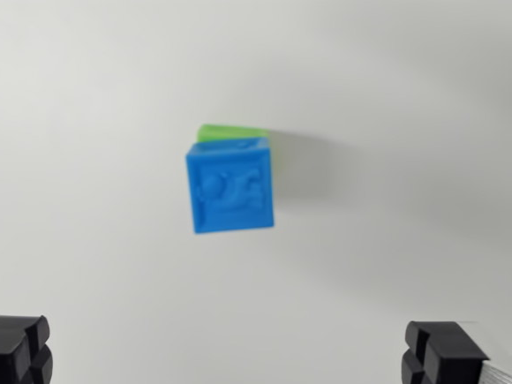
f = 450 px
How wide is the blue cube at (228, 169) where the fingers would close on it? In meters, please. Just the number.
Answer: 0.052
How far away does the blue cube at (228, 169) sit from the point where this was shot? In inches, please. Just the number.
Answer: 11.2
